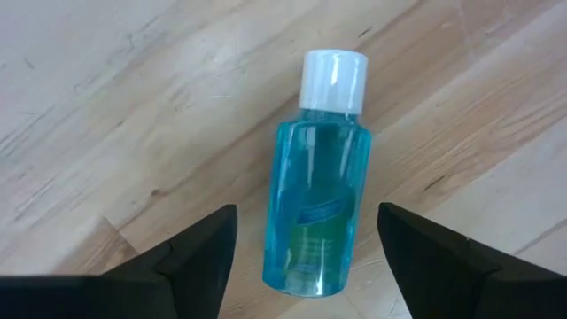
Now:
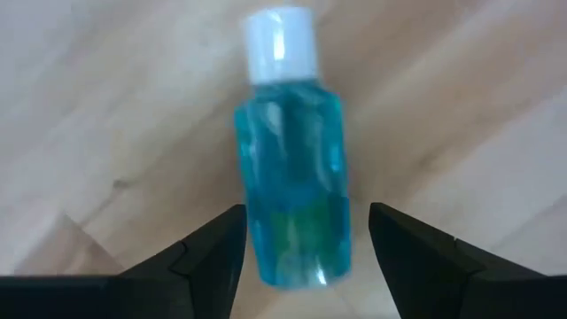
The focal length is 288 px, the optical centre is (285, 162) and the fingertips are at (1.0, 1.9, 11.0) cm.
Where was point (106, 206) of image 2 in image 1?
[142, 213]
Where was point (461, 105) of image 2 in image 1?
[467, 137]
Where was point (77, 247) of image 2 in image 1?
[113, 248]
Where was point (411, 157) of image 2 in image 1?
[420, 182]
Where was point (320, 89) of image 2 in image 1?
[357, 123]
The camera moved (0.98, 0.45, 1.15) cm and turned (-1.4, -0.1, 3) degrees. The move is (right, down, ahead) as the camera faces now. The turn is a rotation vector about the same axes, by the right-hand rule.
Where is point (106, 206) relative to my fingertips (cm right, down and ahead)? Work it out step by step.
In image 1: (142, 213)
Lens distortion: small
Without the rotation = (142, 213) rotated by (1.4, 0.1, -3) degrees = (146, 213)
Shift in x = 146 - 106 = 40 px
Pixels from centre = 146 - 285 = -139 px
Depth = (focal length * move right - pixels from centre * move ahead) / shift = (288 * 0.98 - (-139) * 1.15) / 40 = (282.24 - (-159.85)) / 40 = 442.09 / 40 = 11.1 cm
Right of the camera = (x - centre x) * depth / focal length = (106 - 285) * 11.1 / 288 = -6.9 cm
Down from the camera = (y - centre y) * depth / focal length = (206 - 162) * 11.1 / 288 = 1.7 cm
From the fingertips = (right, down, depth) - fingertips = (-6.9, 1.7, 11.1) - (1.0, 1.9, 11.0) = (-7.9, -0.2, 0.1) cm
Between the fingers? no
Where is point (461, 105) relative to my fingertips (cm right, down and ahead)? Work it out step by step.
In image 1: (467, 137)
Lens distortion: small
Without the rotation = (467, 137) rotated by (1.4, 0.1, -3) degrees = (466, 120)
Shift in y = 120 - 105 = 15 px
Pixels from centre = 120 - 162 = -42 px
Depth = (focal length * move down - pixels from centre * move ahead) / shift = (288 * 0.45 - (-42) * 1.15) / 15 = (129.6 - (-48.3)) / 15 = 177.9 / 15 = 11.9 cm
Right of the camera = (x - centre x) * depth / focal length = (461 - 285) * 11.9 / 288 = 7.3 cm
Down from the camera = (y - centre y) * depth / focal length = (105 - 162) * 11.9 / 288 = -2.4 cm
From the fingertips = (right, down, depth) - fingertips = (7.3, -2.4, 11.9) - (1.0, 1.9, 11.0) = (6.3, -4.3, 0.9) cm
Between the fingers? no
